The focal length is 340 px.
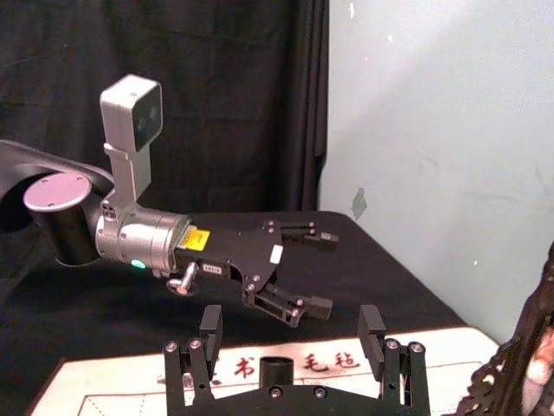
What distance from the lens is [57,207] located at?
0.307m

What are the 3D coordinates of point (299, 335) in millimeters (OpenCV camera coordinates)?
(29, 153, 407)

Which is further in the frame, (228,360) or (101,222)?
(228,360)

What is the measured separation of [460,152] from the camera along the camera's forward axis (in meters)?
0.467

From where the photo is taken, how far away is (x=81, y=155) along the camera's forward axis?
0.782 m

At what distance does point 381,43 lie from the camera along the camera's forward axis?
25.84 inches

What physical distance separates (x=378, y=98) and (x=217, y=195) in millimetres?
491

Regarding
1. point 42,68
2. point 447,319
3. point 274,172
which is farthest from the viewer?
point 274,172

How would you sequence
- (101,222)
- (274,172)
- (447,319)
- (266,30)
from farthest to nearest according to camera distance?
(274,172) > (266,30) > (447,319) > (101,222)

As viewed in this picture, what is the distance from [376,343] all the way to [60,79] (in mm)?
839

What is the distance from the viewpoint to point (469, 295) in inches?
17.88

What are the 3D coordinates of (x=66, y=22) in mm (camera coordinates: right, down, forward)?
(-434, -386, 702)

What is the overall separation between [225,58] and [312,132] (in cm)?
29.9

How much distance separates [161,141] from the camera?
846 mm

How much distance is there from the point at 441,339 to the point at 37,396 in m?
0.432

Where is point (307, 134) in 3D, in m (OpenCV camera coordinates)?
(0.092, -0.206, 0.958)

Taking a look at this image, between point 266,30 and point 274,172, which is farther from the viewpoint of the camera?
point 274,172

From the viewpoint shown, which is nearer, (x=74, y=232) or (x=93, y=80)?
(x=74, y=232)

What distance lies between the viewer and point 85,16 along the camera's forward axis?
71.1 centimetres

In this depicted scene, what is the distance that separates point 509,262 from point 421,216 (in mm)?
169

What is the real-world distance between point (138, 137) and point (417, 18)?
51.3cm

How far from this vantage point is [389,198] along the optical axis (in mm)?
648

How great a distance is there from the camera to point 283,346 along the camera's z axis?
39.0 centimetres
